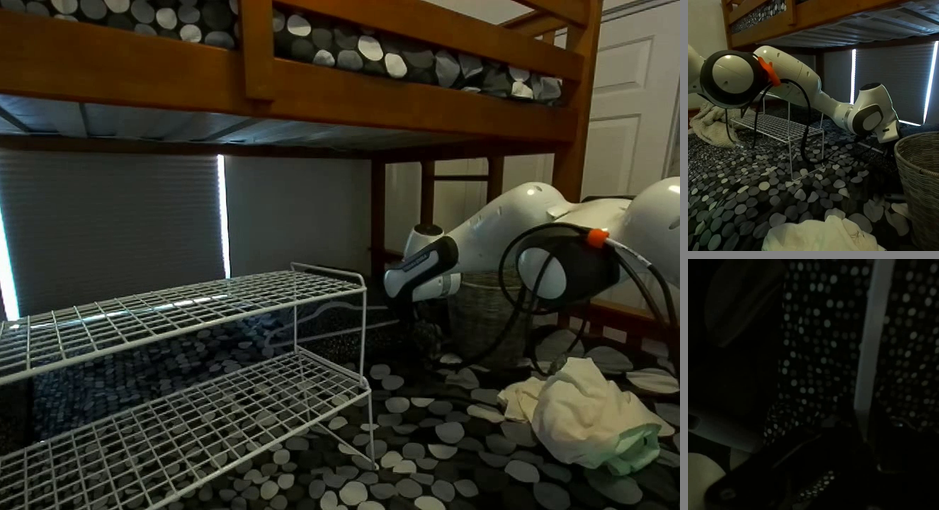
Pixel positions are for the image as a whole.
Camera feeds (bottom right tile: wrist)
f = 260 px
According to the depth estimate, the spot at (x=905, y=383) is 172 mm from the camera.
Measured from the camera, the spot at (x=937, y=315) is 150 mm away.
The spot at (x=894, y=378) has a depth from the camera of 169 mm.
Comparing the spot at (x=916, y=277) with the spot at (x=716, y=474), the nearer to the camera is the spot at (x=916, y=277).
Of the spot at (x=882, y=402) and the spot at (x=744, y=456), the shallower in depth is the spot at (x=882, y=402).
